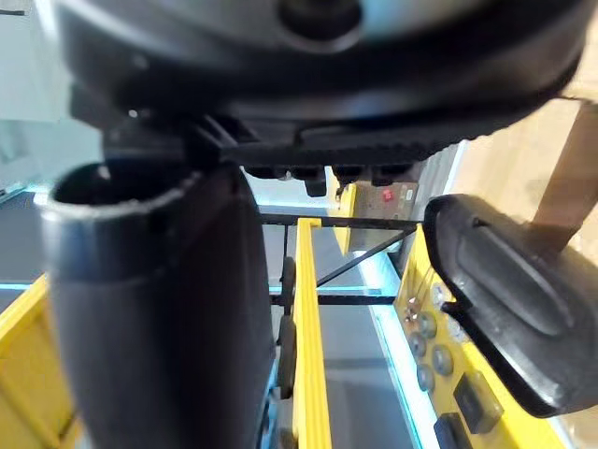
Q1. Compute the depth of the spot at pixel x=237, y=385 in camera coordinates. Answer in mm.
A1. 70mm.

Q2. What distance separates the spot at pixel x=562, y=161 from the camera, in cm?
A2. 23cm.

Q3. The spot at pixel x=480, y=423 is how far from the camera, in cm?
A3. 71cm.

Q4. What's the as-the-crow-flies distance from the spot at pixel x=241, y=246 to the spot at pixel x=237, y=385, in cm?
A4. 3cm.

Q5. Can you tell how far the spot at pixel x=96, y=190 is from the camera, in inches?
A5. 2in.

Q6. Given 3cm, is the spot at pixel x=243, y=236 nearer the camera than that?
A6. No.

